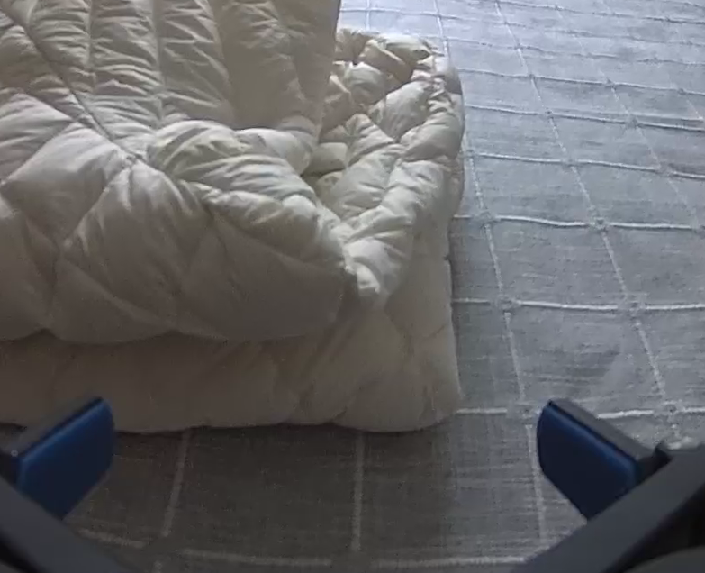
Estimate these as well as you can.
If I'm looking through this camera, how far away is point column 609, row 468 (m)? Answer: Approximately 0.100 m.
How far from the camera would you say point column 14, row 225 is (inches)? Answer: Maybe 8.4 in.
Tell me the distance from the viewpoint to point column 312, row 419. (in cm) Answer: 26.2 cm from the camera.
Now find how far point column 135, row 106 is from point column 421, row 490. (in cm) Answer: Around 19.8 cm, point to point.
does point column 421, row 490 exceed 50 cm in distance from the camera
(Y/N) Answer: N
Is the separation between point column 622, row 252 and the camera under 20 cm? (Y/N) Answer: N
